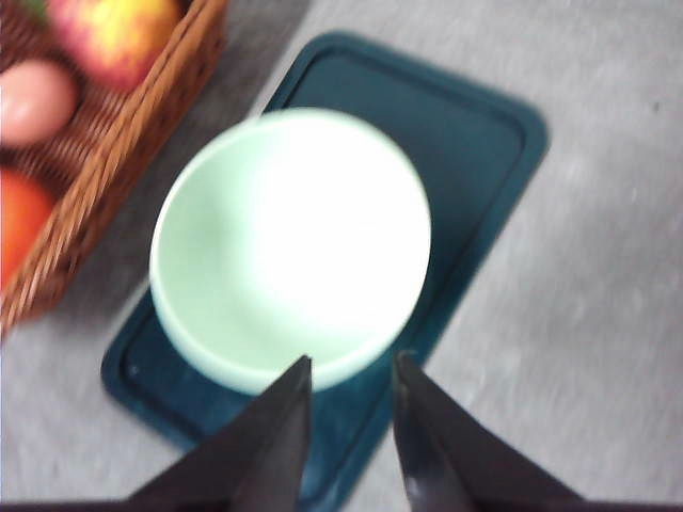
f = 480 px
Question: 0.16 m: is the point at x=492, y=41 farther than that from the camera?
Answer: Yes.

Question: is the point at x=142, y=195 more distant from the lens than the point at x=382, y=485
Answer: Yes.

Question: What depth does the camera see the point at x=474, y=303 at, in m? Digits only.
Answer: 0.262

Question: So how far away from us is the point at x=94, y=108 in this picture, in m? Digits only.
Answer: 0.321

Question: Looking at this photo, what's the depth of the point at x=177, y=265, in m? Digits only.
Answer: 0.241

Question: The point at x=291, y=128: more than 0.1 m from the lens or not?
Answer: Yes.

